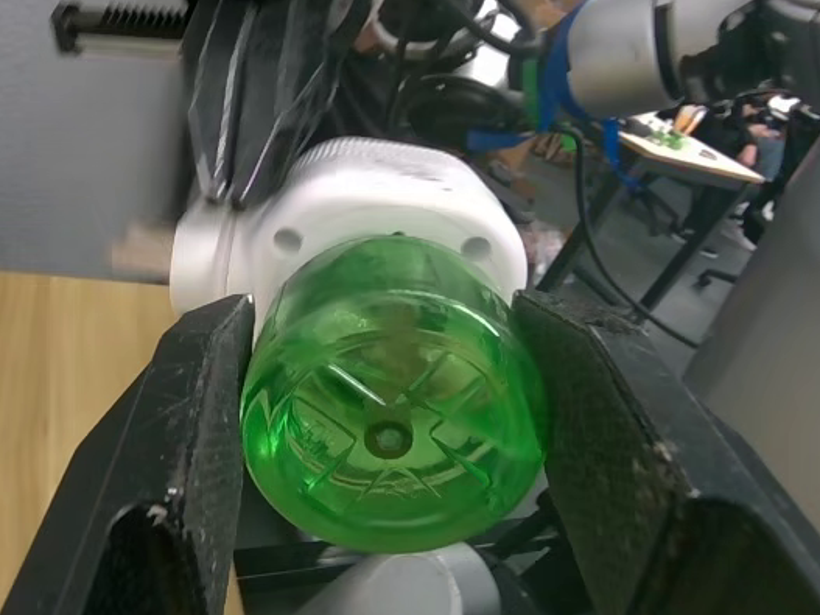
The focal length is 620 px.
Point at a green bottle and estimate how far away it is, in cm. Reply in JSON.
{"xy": [392, 416], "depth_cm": 8.7}
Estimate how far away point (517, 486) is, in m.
0.086
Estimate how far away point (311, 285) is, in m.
0.097
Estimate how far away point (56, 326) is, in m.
0.500
